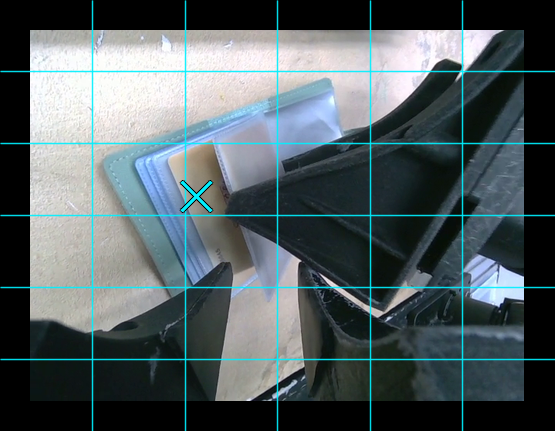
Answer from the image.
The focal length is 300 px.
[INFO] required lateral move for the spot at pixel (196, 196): left
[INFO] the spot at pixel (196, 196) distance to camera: 7 inches
